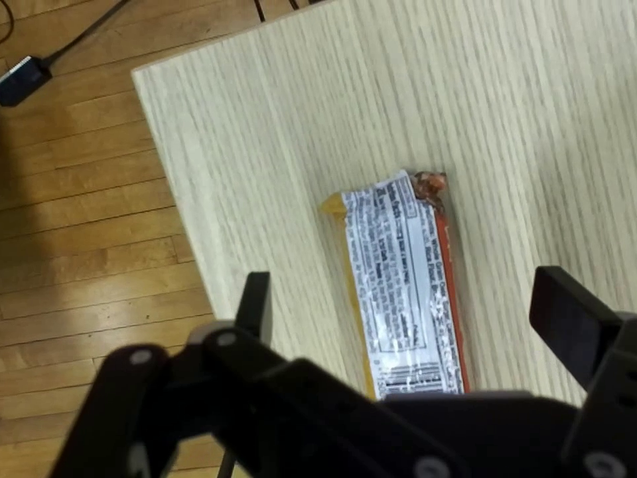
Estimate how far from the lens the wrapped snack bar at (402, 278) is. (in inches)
7.1 in
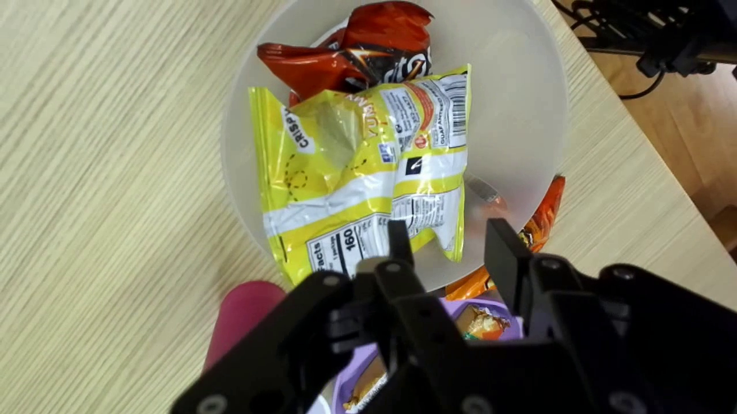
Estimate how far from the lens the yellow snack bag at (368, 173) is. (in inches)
8.1 in
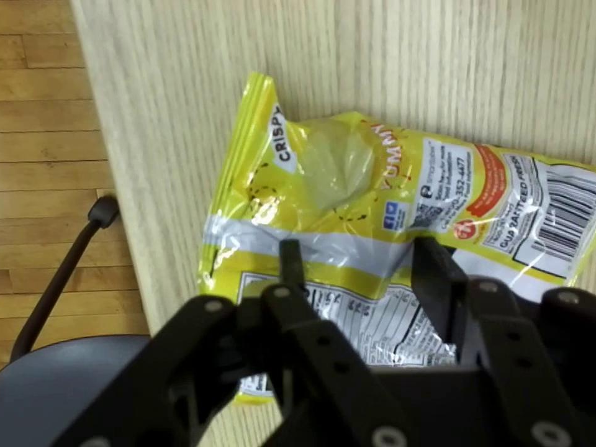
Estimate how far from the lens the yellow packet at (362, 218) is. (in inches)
6.5 in
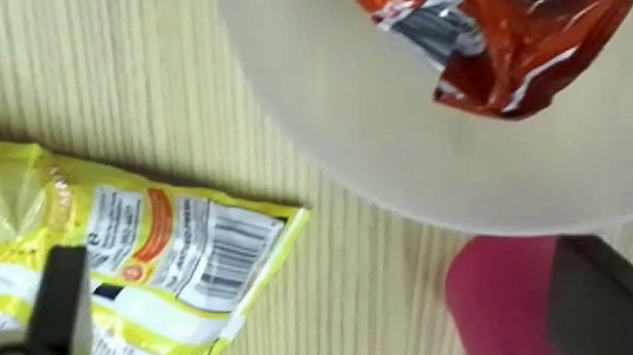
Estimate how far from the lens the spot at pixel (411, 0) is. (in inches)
9.6 in
